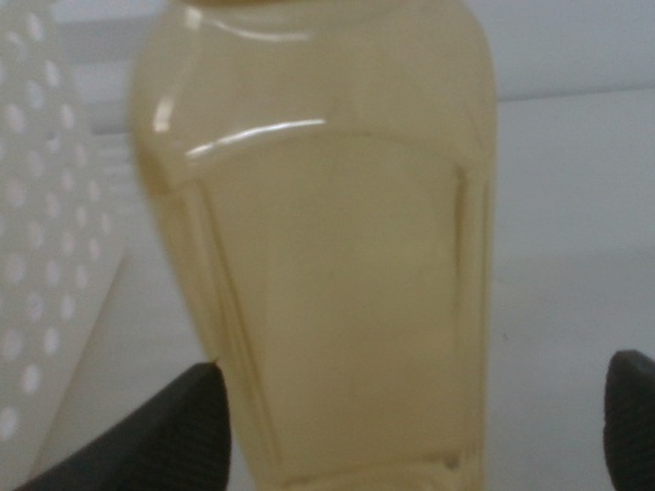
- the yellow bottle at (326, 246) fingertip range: 6.4 inches
